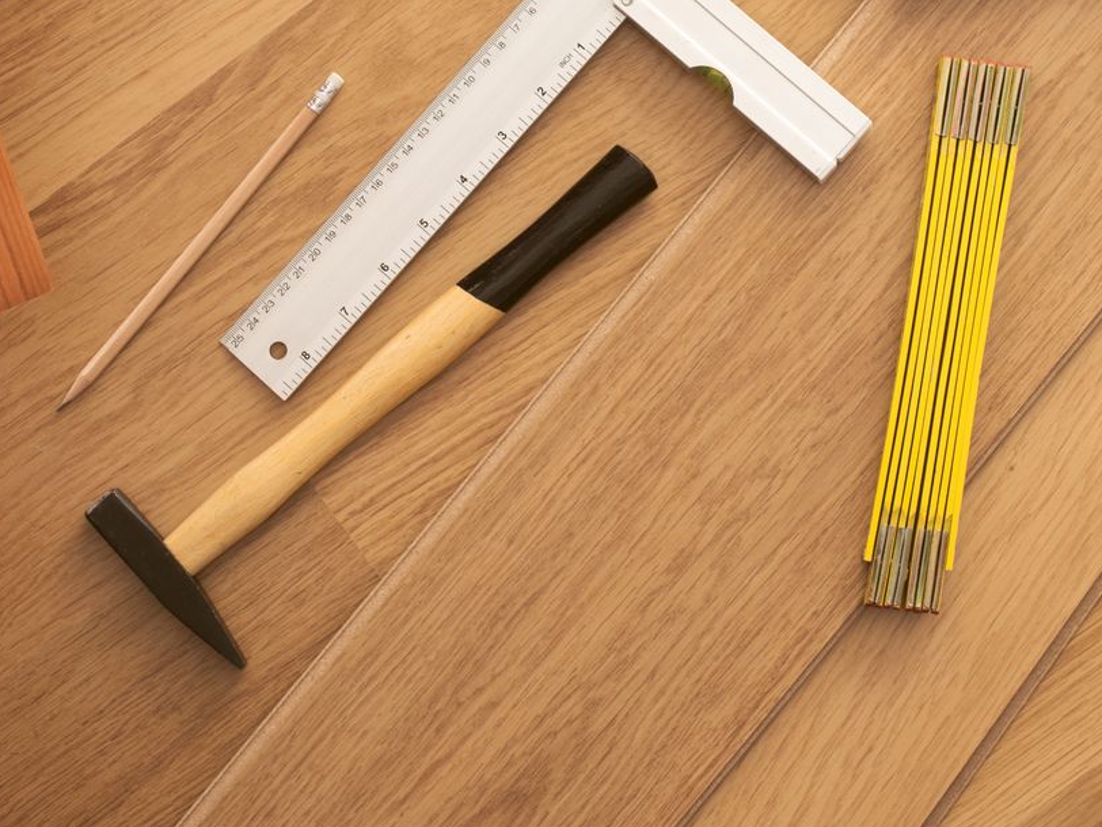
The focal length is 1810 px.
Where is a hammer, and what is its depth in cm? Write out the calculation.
Pixel: (360, 401)
Edge pixels: (147, 583), (641, 166)
Apparent span = √((641 - 147)² + (583 - 166)²) = 646 px
True span ≈ 28.0 cm
Distance = focal length · true span / apparent span = 1810 · 28.0 / 646 = 78.5 cm
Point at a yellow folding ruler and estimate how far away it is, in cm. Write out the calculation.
Pixel: (943, 333)
Edge pixels: (901, 604), (985, 63)
Apparent span = √((985 - 901)² + (604 - 63)²) = 547 px
True span ≈ 23.4 cm
Distance = focal length · true span / apparent span = 1810 · 23.4 / 547 = 77.4 cm
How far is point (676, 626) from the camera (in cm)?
76.5
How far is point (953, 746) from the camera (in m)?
0.763
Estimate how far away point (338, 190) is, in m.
0.814
